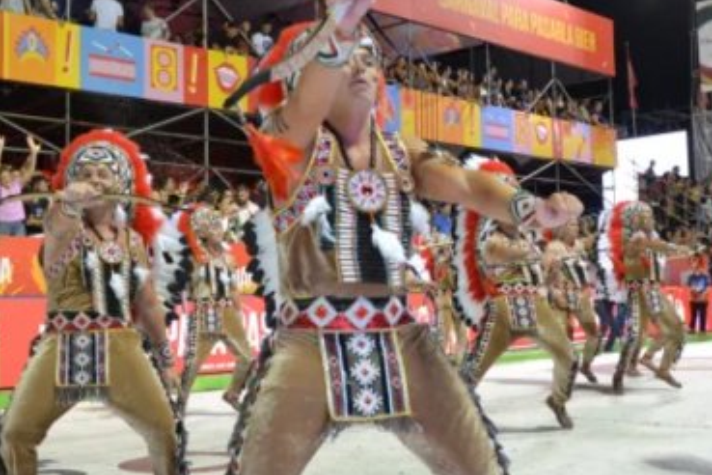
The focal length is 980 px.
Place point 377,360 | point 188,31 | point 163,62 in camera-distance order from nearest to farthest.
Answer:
point 377,360
point 163,62
point 188,31

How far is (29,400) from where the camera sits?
4.86 metres

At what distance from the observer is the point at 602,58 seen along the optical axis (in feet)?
84.1

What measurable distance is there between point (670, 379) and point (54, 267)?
25.8 ft

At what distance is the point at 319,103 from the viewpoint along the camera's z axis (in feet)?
9.20

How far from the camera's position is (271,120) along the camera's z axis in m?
3.04

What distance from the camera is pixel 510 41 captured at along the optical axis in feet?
74.8

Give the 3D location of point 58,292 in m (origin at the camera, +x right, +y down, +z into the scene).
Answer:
(-1.49, 0.28, 5.08)

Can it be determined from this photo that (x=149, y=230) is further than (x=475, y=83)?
No

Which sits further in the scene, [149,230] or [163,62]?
[163,62]

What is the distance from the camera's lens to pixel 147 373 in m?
4.93

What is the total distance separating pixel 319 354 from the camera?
3.00 m

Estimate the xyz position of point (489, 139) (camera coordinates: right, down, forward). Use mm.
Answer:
(2885, -2113, 21175)

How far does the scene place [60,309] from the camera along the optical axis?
503 cm

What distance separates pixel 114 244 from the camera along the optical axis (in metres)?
5.13

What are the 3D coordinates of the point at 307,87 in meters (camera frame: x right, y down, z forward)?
(-0.14, -0.42, 2.80)

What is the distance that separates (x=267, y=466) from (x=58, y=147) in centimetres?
1428

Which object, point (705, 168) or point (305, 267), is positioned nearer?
point (305, 267)

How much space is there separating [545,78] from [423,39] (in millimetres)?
5602

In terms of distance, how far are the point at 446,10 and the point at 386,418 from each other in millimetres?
19019

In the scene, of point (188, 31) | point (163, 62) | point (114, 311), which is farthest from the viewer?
point (188, 31)

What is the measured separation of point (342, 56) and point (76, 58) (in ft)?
42.4

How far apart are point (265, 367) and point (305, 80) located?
91cm
